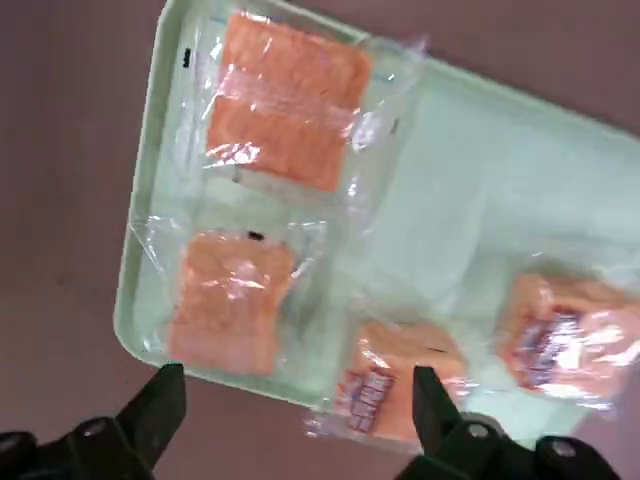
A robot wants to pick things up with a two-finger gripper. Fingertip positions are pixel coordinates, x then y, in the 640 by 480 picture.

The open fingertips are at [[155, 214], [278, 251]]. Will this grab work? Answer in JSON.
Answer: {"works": false, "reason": "finger_hits_object"}

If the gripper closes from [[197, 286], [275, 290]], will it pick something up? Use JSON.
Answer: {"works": false, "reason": "too_narrow"}

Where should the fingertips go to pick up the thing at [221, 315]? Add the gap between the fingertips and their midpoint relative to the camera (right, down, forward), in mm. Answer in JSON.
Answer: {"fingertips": [[169, 281], [299, 304]], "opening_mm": 90, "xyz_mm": [-60, 33, 267]}

